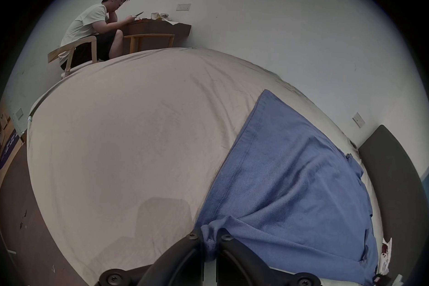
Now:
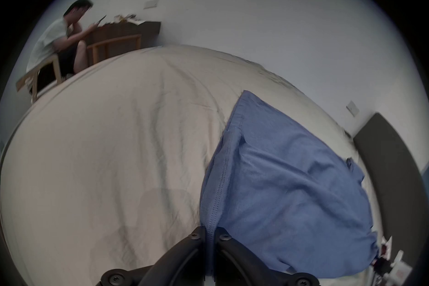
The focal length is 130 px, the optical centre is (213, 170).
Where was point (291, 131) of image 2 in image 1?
[299, 120]
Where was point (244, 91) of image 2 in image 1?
[265, 90]
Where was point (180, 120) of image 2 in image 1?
[229, 95]
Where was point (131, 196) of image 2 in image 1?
[208, 118]
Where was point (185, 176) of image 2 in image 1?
[238, 118]
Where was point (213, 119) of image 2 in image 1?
[248, 100]
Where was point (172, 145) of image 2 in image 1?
[228, 105]
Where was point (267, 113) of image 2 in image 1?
[281, 106]
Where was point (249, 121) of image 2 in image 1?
[270, 107]
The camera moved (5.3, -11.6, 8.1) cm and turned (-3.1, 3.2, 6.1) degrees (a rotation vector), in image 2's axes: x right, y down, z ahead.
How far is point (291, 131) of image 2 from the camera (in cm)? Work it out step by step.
In image 1: (299, 120)
Lens distortion: too large to triangulate
Depth by eye ≈ 26.8 cm
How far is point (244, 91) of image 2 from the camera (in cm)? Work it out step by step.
In image 1: (265, 90)
Lens distortion: too large to triangulate
Depth by eye ≈ 30.5 cm
